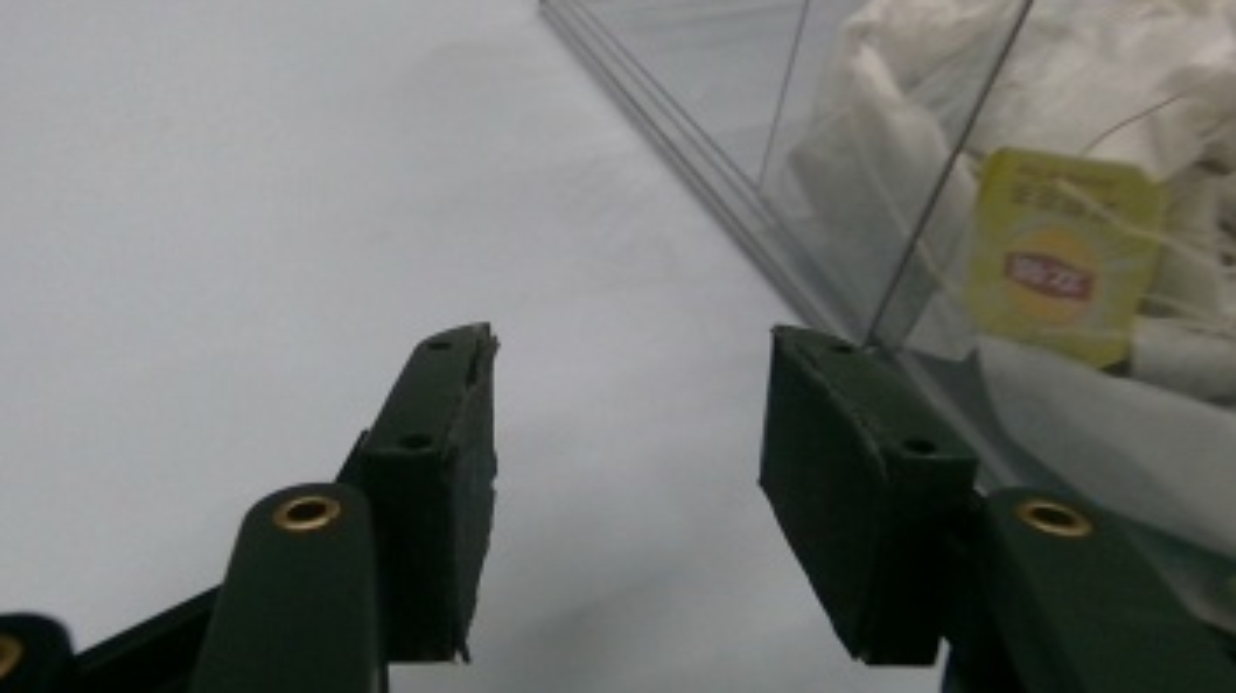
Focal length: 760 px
### How far should the jaws open to grab the yellow tag, in inches? Answer in a sentence.
The width across the yellow tag works out to 1.1 inches.

### What depth would a depth sensor at the camera report for the yellow tag, in inches? Answer in a sentence.
In camera coordinates, the yellow tag has a depth of 4.6 inches.

